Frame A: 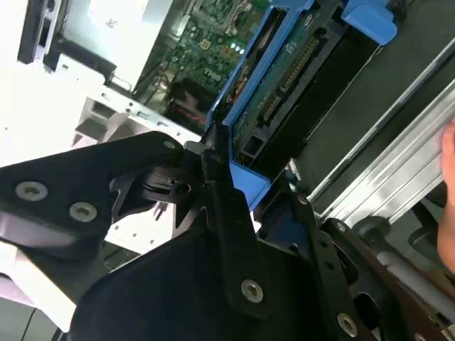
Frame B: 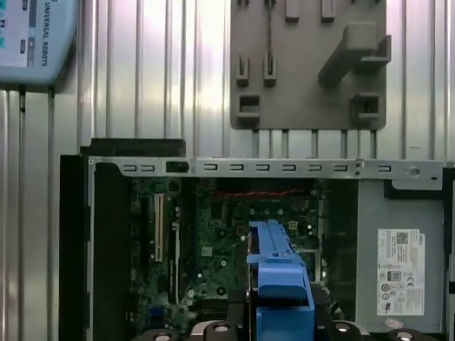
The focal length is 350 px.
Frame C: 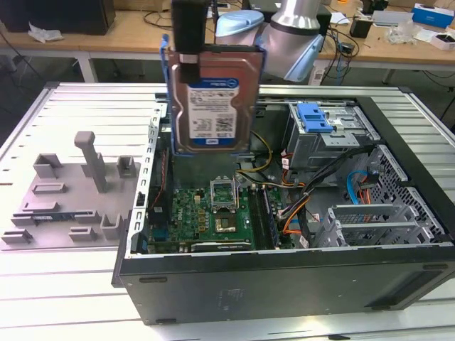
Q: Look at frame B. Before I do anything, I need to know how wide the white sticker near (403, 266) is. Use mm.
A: 42
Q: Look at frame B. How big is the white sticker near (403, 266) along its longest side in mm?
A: 77
